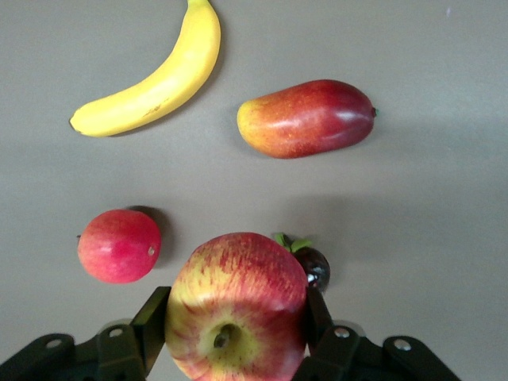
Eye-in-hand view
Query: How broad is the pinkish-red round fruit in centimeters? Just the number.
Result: 7.8
